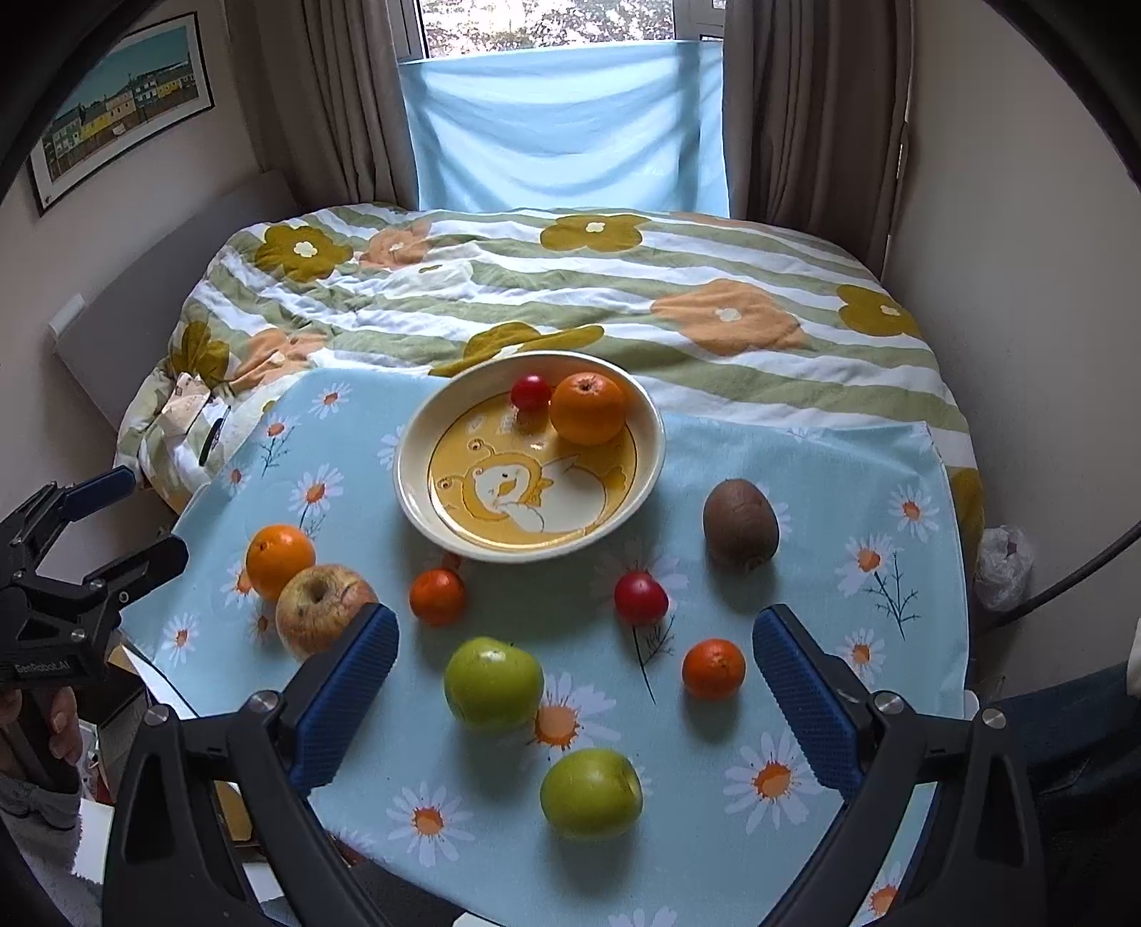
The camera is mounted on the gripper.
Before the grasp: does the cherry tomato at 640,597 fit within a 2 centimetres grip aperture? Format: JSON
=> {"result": false}
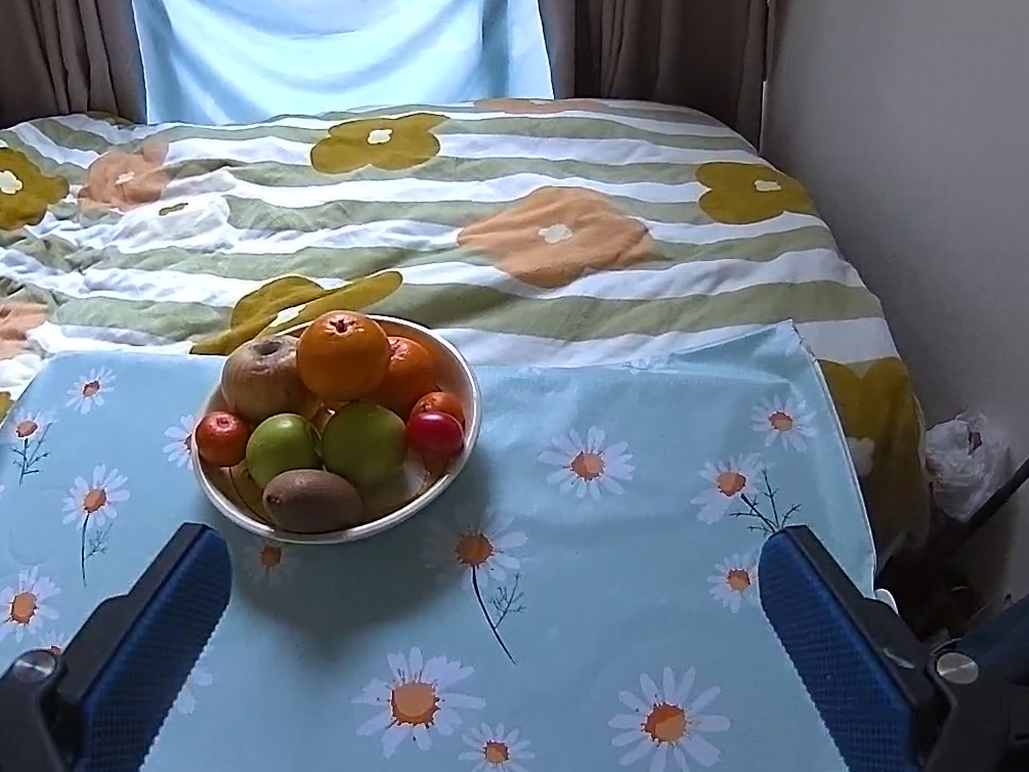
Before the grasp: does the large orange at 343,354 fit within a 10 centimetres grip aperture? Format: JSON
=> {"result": true}
